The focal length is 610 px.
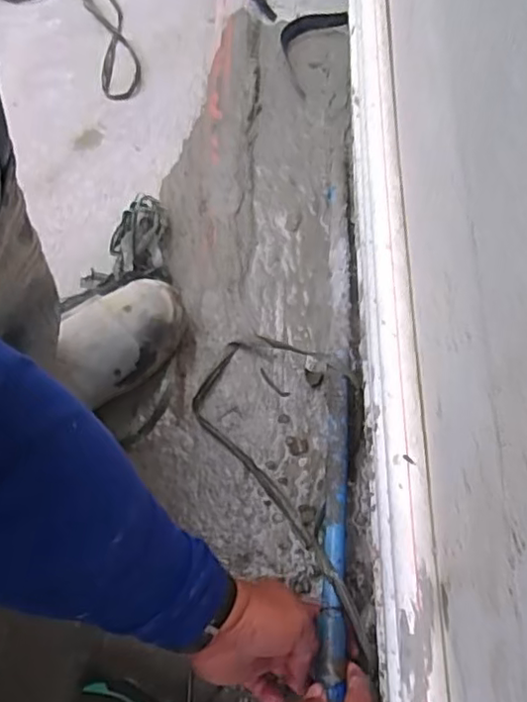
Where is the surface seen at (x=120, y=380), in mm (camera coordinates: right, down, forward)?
(-154, 33, 680)

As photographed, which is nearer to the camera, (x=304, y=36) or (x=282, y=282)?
(x=282, y=282)

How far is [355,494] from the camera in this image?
0.634 m

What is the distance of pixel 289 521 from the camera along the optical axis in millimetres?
629

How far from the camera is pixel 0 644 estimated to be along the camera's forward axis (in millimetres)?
604

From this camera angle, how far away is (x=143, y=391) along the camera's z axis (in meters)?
0.717

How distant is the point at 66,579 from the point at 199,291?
454 mm

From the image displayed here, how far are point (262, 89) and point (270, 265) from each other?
276 mm

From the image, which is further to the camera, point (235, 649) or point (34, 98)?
point (34, 98)

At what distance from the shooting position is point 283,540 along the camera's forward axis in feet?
2.036

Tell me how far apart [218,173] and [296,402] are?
331 mm

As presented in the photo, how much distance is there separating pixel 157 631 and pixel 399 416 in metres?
0.228

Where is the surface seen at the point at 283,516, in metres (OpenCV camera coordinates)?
(0.022, 0.173, 0.632)

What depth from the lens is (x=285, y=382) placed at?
697mm

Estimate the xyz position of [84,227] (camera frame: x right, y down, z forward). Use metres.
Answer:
(-0.236, -0.164, 0.847)

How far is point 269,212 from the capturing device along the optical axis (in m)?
0.802

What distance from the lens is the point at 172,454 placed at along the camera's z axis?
2.232ft

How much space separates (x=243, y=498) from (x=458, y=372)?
396 millimetres

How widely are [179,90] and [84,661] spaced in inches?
29.83

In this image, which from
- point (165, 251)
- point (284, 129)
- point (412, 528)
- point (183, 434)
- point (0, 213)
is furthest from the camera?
point (284, 129)

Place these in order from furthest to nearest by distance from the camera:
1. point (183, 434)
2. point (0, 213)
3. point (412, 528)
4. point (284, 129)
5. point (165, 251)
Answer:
point (284, 129)
point (165, 251)
point (183, 434)
point (0, 213)
point (412, 528)

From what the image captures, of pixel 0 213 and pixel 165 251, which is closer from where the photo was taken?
pixel 0 213

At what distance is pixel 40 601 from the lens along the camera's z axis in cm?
37.2
